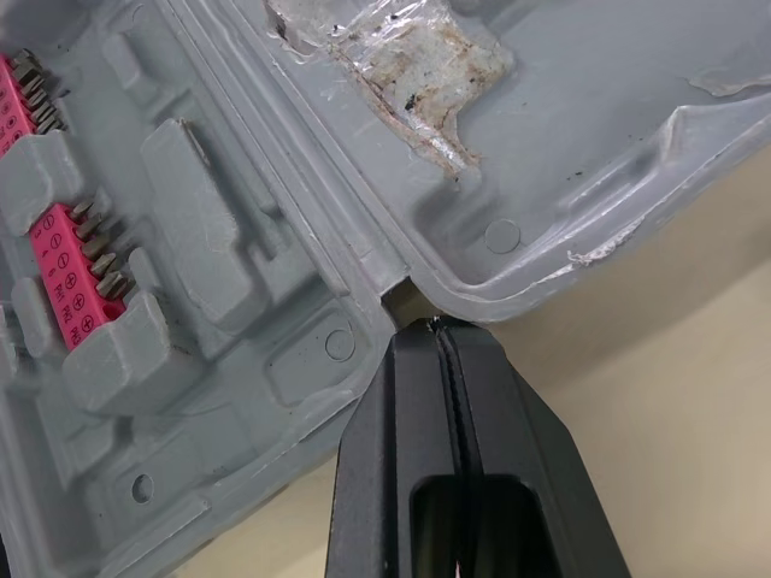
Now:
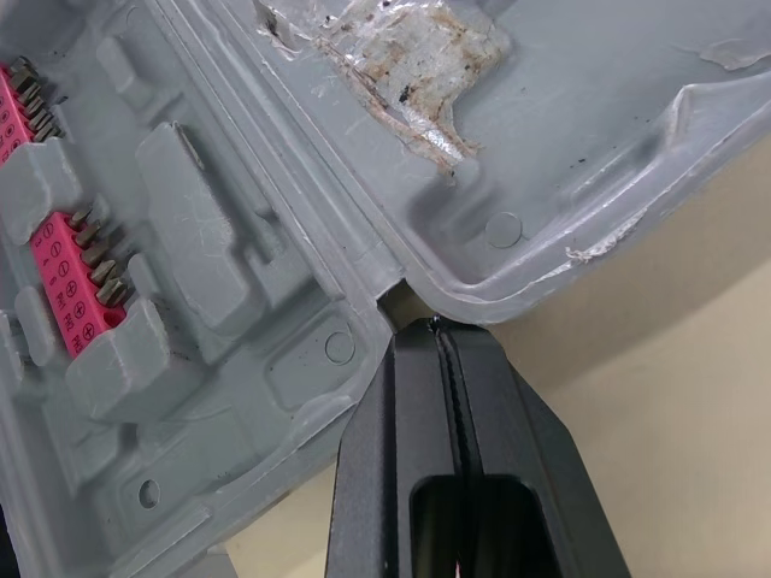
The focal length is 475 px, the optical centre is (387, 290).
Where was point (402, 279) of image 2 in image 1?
[407, 277]
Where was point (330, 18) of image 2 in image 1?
[338, 27]
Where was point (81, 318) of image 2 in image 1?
[80, 310]
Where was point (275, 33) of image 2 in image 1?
[284, 37]
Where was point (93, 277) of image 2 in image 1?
[93, 270]
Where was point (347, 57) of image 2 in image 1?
[355, 64]
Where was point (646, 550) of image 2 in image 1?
[635, 539]
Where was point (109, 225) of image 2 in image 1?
[109, 219]
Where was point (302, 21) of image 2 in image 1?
[310, 28]
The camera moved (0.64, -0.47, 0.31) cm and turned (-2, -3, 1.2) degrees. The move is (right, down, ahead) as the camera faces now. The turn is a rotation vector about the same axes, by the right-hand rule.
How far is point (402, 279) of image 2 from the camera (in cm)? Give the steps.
Match in image 1: (407, 277)
Lens distortion: small
With the camera's turn undone = (407, 277) rotated by (2, 3, -1.2) degrees = (432, 260)
Disparity in x = 432 - 402 = 30 px
Pixels from centre = 432 - 387 = 45 px
Depth = (focal length * move right - pixels from centre * move ahead) / disparity = (475 * 0.64 - 45 * 0.31) / 30 = (304 - 13.95) / 30 = 290.05 / 30 = 9.7 cm
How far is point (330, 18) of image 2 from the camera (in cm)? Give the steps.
Match in image 1: (338, 27)
Lens distortion: small
With the camera's turn undone = (338, 27) rotated by (2, 3, -1.2) degrees = (357, 7)
Disparity in x = 357 - 330 = 27 px
Pixels from centre = 357 - 387 = -30 px
Depth = (focal length * move right - pixels from centre * move ahead) / disparity = (475 * 0.64 - (-30) * 0.31) / 27 = (304 - (-9.3)) / 27 = 313.3 / 27 = 11.6 cm
